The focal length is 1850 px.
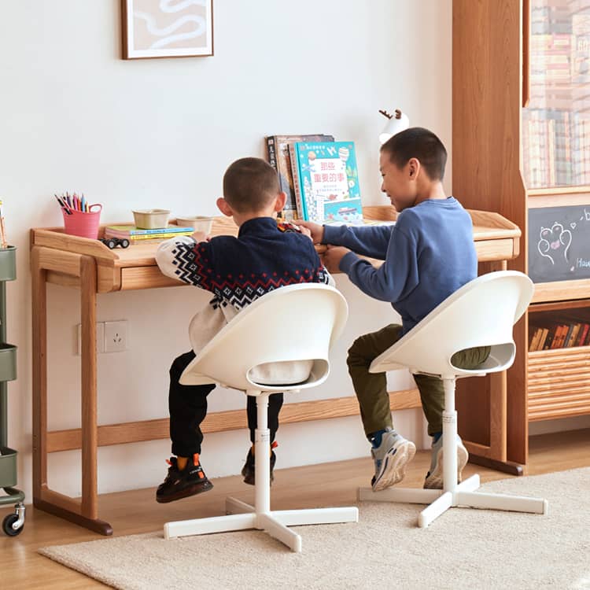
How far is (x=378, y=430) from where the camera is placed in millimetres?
5129

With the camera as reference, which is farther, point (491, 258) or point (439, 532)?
point (491, 258)

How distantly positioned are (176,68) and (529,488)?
5.31ft

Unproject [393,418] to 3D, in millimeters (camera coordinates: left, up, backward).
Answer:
(-336, -422, -6305)

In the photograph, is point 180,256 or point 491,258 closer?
point 180,256

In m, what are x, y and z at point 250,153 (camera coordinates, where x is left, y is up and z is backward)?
(0.14, 0.44, -5.72)

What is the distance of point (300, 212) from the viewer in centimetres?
572

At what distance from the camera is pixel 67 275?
4998 mm

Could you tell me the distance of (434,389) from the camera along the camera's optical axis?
17.2 ft

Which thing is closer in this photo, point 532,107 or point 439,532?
point 439,532

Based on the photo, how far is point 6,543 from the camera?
187 inches

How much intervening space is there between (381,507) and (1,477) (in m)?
1.04

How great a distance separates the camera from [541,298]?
5966mm

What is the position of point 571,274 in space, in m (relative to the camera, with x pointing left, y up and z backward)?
(-0.91, 0.07, -6.09)

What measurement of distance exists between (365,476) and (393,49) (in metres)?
1.41

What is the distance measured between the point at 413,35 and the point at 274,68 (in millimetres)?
601

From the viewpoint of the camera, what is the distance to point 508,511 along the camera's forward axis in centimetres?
500

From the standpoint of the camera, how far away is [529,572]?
431 cm

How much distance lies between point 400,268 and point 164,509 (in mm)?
1028

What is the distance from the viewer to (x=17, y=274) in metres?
5.19

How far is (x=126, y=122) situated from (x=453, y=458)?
4.53 feet
